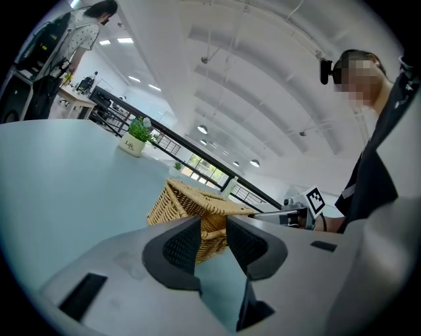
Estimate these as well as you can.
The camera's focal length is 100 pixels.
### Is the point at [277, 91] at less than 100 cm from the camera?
no

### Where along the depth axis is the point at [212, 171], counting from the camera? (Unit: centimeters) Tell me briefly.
The distance between the lens and the point at [212, 171] is 715.7 cm.

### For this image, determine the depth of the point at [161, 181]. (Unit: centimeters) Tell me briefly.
The depth of the point at [161, 181] is 37.0 cm.

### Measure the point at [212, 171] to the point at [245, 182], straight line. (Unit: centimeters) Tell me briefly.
Going straight from the point at [212, 171] to the point at [245, 182] covers 604.6 cm.

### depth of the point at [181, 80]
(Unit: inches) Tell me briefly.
The estimated depth of the point at [181, 80] from the camera is 106.1 in.

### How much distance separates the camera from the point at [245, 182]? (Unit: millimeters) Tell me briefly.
The z-distance from the camera to the point at [245, 182] is 1123 mm.

